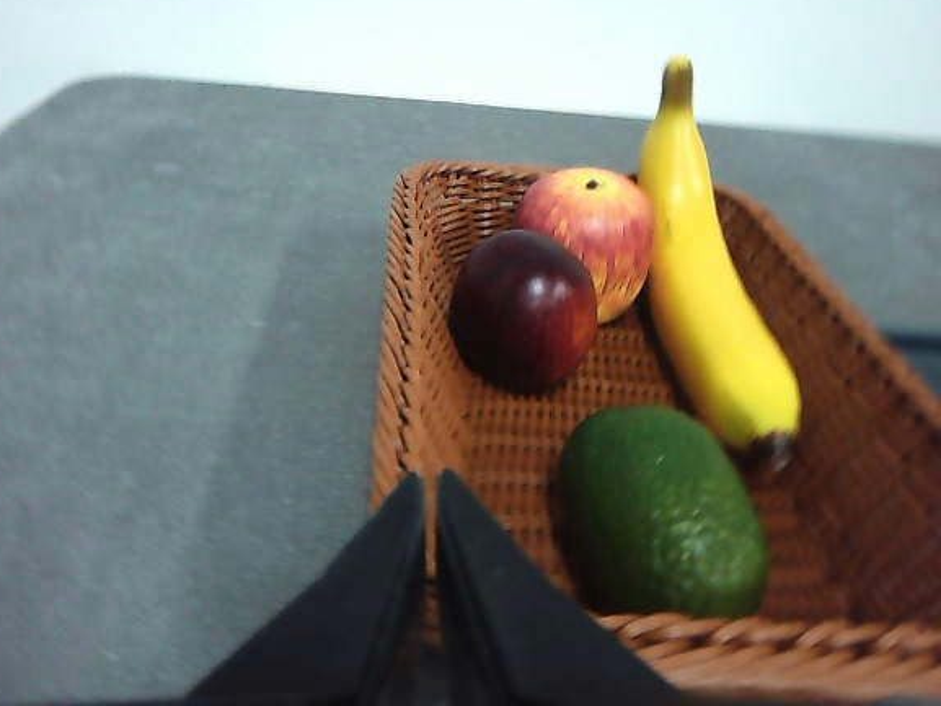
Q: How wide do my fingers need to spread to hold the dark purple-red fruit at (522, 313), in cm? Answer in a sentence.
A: Edge to edge, the dark purple-red fruit at (522, 313) spans 6.1 cm.
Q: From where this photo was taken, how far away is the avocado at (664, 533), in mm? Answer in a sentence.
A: The avocado at (664, 533) appears at a camera distance of 204 mm.
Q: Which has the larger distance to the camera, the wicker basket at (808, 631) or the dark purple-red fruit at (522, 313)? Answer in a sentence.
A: Checking the wicker basket at (808, 631) against the dark purple-red fruit at (522, 313), the farther from the camera turns out to be the dark purple-red fruit.
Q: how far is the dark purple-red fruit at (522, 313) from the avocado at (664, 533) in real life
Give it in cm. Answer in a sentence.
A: The avocado at (664, 533) and the dark purple-red fruit at (522, 313) sit about 11.3 cm from each other.
